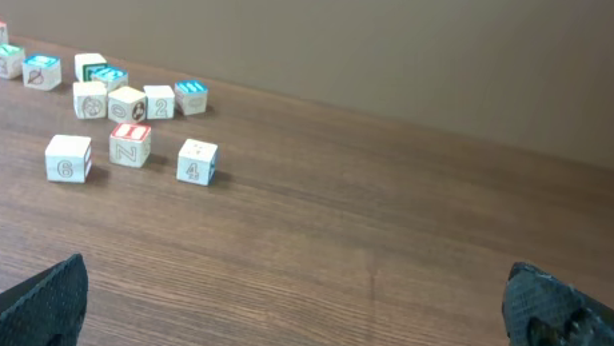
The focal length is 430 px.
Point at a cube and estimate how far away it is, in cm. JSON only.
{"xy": [67, 151], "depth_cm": 36.3}
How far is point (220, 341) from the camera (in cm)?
27.2
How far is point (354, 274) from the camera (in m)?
0.345
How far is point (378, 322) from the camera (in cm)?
30.9
